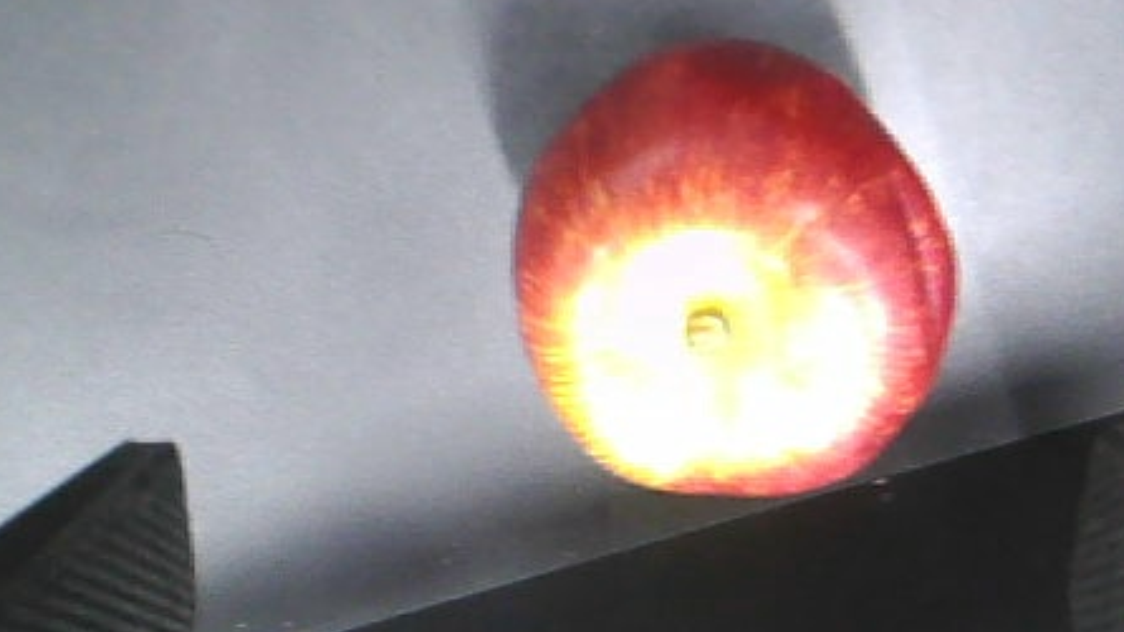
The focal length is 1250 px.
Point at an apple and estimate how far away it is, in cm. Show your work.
Position in the image: (738, 254)
Endpoints: (736, 41), (736, 494)
Apparent size = 494 - 41 = 453 px
Real size ≈ 7.2 cm
Distance = focal length × real size / apparent size = 1250 × 7.2 / 453 = 19.9 cm
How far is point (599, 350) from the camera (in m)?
0.189
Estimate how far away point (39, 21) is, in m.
0.250
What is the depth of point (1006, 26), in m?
0.241
